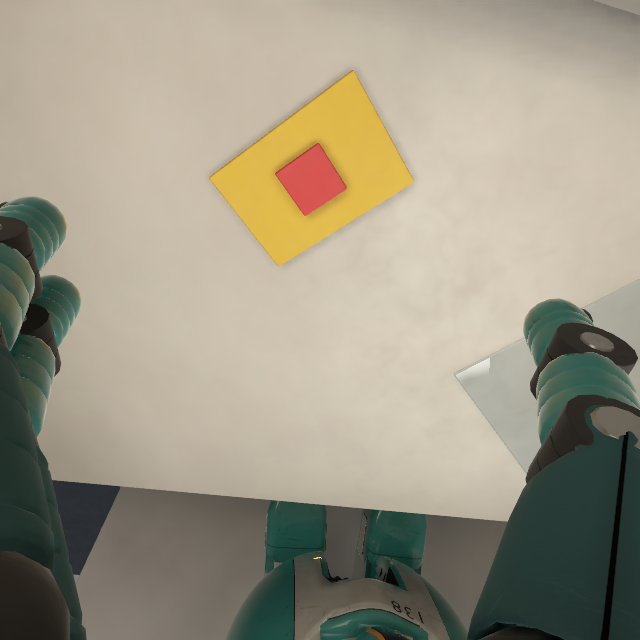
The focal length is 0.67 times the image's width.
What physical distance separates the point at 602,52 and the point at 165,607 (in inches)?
45.23

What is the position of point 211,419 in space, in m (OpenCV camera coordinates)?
(-0.117, 0.108, 0.472)

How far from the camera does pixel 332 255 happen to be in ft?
1.21

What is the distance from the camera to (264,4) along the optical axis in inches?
10.94

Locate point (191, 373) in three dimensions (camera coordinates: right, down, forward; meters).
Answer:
(-0.129, 0.054, 0.438)

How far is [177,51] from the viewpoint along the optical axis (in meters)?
0.29

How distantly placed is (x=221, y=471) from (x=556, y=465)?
0.50m

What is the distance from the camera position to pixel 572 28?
0.28 meters

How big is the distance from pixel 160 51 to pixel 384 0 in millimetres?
150

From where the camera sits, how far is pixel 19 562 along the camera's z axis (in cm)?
4.1

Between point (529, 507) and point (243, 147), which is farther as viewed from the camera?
point (243, 147)

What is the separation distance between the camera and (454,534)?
117.3cm

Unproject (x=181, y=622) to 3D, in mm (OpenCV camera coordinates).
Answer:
(-291, 636, 917)

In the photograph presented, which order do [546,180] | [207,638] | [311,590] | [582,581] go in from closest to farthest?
[582,581] → [546,180] → [311,590] → [207,638]

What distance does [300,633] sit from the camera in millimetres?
530

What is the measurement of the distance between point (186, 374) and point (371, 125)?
0.29 meters

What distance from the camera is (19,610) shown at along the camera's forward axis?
37 mm

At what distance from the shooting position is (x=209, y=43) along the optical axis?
0.949 feet

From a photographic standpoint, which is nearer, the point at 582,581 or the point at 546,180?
the point at 582,581

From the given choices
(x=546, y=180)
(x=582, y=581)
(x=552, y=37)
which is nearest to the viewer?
(x=582, y=581)

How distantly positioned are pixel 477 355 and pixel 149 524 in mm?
999

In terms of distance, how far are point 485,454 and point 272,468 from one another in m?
0.25

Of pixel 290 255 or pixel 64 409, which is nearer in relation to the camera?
pixel 290 255
